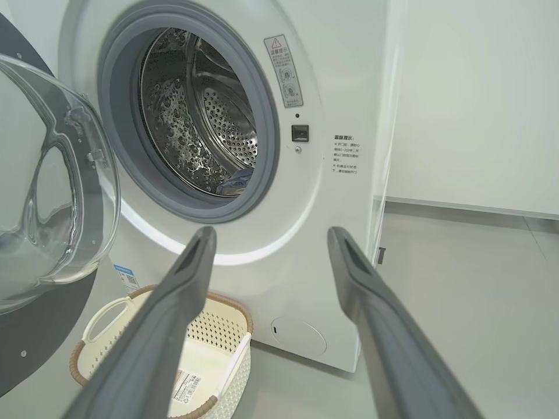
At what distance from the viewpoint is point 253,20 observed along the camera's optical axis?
1.127ft

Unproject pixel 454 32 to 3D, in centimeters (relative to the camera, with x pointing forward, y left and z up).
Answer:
(79.3, -45.9, 46.4)

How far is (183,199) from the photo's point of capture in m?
0.540

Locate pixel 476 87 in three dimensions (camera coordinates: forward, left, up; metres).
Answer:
(0.828, -0.542, 0.335)

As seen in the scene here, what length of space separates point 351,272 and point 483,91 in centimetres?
97.3

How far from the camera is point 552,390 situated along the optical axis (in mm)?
510

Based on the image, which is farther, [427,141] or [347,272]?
[427,141]

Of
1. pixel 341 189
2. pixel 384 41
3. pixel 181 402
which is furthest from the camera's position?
pixel 181 402

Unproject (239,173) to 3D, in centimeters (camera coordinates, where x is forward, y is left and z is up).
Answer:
(67.3, 9.4, 8.5)

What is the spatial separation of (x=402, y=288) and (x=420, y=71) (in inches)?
24.30

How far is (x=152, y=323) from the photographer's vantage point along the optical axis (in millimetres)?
66

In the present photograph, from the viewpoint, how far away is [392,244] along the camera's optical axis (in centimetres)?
95.5

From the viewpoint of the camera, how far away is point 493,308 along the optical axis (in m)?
0.697

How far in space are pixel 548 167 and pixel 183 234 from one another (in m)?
1.020

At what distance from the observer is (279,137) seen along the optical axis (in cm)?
39.7

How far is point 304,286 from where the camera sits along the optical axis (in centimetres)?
47.2

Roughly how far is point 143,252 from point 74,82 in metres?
0.343

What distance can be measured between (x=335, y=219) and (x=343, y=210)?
0.054ft

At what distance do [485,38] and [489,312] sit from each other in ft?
2.279

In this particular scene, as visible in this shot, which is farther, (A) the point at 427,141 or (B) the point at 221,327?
(A) the point at 427,141

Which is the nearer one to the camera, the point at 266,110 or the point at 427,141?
the point at 266,110

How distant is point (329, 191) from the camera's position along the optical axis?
381 millimetres

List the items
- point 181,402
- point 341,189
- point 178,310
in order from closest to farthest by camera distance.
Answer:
1. point 178,310
2. point 341,189
3. point 181,402
